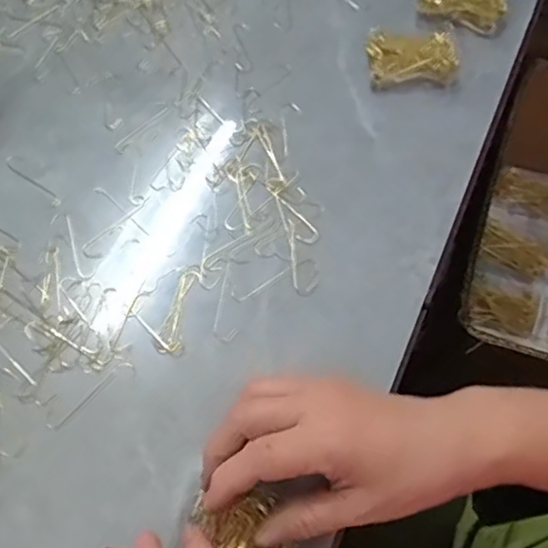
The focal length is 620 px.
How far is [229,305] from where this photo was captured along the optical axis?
0.424 metres

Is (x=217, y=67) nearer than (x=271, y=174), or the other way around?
(x=271, y=174)

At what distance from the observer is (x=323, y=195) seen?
47.2 cm

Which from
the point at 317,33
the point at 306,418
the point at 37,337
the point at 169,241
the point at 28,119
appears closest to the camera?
the point at 306,418

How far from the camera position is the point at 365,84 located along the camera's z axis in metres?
0.536

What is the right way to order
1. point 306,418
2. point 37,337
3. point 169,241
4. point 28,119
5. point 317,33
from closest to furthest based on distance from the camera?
point 306,418 → point 37,337 → point 169,241 → point 28,119 → point 317,33

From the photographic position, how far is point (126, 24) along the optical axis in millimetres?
579

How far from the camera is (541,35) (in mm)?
748

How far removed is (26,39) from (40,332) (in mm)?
314

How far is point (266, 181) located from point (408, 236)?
0.113 m

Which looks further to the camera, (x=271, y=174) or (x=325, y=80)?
(x=325, y=80)

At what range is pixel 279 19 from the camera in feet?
1.917

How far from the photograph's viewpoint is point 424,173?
492 mm

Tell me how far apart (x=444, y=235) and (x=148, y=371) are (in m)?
0.231

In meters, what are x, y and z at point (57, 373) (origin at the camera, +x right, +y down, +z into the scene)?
(-0.141, 0.065, 0.395)

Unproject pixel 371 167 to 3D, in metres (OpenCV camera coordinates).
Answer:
(0.075, -0.082, 0.493)

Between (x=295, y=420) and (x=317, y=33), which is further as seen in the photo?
(x=317, y=33)

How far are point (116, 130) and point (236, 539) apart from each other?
0.336 m

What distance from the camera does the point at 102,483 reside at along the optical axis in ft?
1.183

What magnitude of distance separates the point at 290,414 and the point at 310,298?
4.81 inches

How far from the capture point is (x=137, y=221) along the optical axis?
18.08 inches

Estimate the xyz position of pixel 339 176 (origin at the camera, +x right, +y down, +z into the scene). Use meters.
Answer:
(0.049, -0.074, 0.482)

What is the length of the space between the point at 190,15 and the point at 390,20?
185mm
